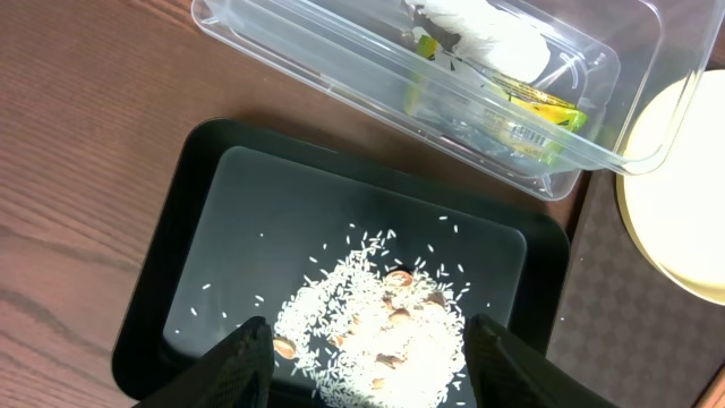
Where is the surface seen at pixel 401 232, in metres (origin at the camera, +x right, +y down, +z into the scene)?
(0.028, 0.022, 0.283)

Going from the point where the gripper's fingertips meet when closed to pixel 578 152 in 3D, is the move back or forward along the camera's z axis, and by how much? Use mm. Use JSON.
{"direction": "forward", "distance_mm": 102}

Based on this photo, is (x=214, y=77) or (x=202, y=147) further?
(x=214, y=77)

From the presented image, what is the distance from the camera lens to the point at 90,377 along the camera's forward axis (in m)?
0.26

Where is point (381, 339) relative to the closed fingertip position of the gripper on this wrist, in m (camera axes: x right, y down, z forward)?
(0.013, 0.066, 0.178)

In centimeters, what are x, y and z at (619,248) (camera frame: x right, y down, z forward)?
(20.4, 3.5, 29.4)

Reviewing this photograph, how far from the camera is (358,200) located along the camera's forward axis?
0.28 metres

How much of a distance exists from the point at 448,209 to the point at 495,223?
4.0 cm

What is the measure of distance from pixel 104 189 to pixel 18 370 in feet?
0.46

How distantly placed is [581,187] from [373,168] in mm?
172

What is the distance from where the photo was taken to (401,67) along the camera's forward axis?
205 mm

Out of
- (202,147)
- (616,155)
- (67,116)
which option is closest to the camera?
(616,155)

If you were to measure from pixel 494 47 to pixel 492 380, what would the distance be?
0.862ft

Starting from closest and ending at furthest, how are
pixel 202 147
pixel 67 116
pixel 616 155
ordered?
pixel 616 155 → pixel 202 147 → pixel 67 116

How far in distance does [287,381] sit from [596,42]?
355 millimetres

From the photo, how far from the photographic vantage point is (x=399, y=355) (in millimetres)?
273

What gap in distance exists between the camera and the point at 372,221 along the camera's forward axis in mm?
283

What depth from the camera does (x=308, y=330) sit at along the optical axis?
0.896ft

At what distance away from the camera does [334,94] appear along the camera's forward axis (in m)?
0.29

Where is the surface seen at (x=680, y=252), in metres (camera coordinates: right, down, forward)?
(0.254, 0.038, 0.294)

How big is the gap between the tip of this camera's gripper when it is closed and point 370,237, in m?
0.19

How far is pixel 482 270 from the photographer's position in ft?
0.94

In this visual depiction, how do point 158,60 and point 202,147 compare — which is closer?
point 202,147

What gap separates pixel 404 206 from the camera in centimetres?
28.5

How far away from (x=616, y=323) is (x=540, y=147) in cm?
15.4

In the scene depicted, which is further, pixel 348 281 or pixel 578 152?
pixel 348 281

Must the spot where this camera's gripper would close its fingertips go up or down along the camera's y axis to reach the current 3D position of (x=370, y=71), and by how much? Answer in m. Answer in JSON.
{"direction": "up", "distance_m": 0.120}
